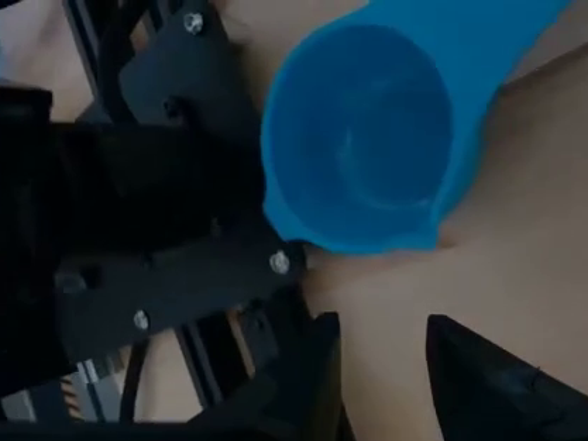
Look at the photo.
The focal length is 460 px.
the light blue measuring cup seen at x=367, y=134 lateral displacement from the gripper axis (metres; positive means right): -0.003
gripper-frame vertical shift to the light blue measuring cup seen at x=367, y=134 (metres; count down as positive): -0.041
gripper advance needed to reach the light blue measuring cup seen at x=367, y=134 (metres): 0.078
